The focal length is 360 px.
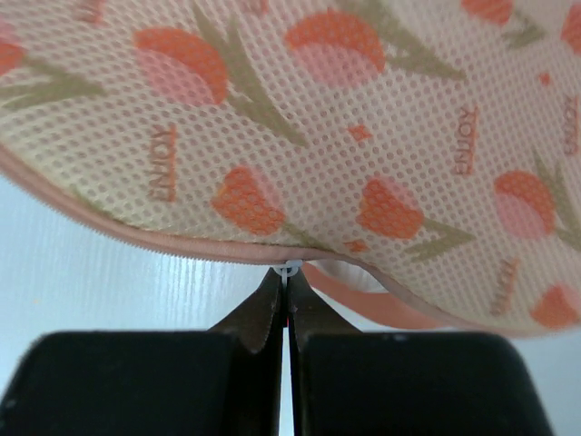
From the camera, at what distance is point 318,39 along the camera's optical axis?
0.344 feet

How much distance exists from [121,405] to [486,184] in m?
0.126

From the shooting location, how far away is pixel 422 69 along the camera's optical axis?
0.111 m

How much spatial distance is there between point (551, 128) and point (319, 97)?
85 millimetres

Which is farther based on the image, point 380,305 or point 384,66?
point 380,305

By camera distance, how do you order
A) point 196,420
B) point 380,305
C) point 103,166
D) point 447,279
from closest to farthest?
point 196,420 → point 103,166 → point 447,279 → point 380,305

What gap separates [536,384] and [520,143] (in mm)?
152

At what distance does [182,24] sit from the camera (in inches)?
3.99

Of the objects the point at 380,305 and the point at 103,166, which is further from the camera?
the point at 380,305

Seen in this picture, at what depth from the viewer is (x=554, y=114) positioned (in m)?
0.123

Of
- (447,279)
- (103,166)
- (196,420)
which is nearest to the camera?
(196,420)

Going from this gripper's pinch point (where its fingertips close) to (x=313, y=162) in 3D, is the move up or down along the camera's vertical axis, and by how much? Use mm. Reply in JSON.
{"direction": "up", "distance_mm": 38}

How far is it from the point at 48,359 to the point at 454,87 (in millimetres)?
124

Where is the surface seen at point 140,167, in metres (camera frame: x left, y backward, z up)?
(0.043, -0.102, 0.015)

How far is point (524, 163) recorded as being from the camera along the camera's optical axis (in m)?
0.123

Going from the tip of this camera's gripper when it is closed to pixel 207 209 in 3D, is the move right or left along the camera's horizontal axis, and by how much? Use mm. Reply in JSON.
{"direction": "left", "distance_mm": 22}

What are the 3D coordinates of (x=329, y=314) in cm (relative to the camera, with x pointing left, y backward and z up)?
(-1.0, -9.0, -2.4)

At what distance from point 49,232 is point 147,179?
149 mm

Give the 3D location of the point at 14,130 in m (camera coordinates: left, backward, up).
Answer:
(0.076, -0.097, 0.025)

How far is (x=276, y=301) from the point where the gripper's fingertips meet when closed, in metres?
0.048

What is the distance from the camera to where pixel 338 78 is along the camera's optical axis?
107 millimetres

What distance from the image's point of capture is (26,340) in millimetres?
218

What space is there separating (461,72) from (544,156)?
4.4 cm

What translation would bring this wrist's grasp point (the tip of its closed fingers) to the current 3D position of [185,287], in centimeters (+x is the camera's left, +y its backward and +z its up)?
(5.8, -5.7, -1.9)

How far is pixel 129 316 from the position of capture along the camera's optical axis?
0.211 metres

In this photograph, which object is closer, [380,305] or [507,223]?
[507,223]

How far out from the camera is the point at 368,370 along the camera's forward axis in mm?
32
